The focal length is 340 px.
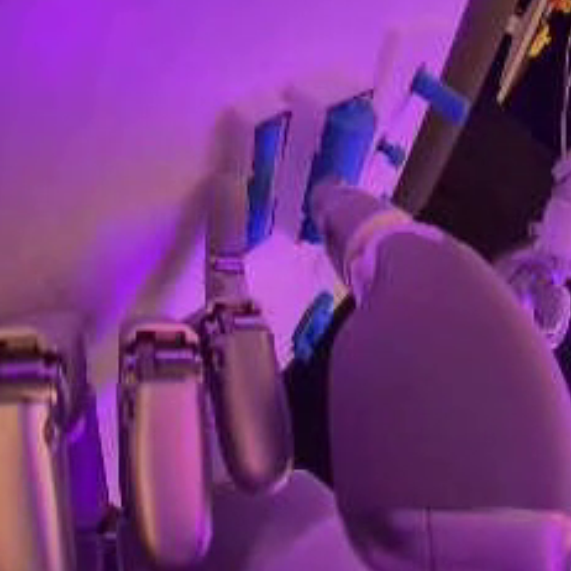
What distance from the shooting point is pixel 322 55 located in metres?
0.135

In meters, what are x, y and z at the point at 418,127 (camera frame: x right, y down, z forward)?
(0.146, -0.138, 0.330)

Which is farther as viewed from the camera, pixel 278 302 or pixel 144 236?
pixel 278 302

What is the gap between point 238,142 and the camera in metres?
0.118

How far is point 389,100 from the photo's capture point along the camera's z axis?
20.9 cm

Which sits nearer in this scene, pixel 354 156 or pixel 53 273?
pixel 53 273

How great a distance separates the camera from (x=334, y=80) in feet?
0.460

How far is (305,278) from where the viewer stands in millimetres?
282

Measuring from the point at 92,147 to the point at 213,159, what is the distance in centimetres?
5.0

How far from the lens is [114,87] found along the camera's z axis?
0.249ft

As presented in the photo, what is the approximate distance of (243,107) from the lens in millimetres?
114

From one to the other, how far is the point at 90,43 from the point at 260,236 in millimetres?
100

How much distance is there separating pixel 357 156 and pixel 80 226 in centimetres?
11.2

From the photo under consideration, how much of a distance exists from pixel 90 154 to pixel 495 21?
22.17 inches

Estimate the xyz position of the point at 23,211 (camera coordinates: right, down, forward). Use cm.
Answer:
(-7.0, -1.6, 7.1)

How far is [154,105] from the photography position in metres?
0.088

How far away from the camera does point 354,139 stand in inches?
5.21

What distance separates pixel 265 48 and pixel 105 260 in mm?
83

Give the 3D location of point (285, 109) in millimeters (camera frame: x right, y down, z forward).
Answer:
(0, -53, 118)

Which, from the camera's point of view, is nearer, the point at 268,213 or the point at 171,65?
the point at 171,65

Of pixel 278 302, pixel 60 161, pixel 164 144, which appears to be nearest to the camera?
pixel 60 161

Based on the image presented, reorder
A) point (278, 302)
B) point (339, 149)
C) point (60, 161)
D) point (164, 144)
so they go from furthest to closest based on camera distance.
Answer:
point (278, 302) > point (339, 149) > point (164, 144) > point (60, 161)

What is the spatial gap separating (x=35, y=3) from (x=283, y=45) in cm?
8.7
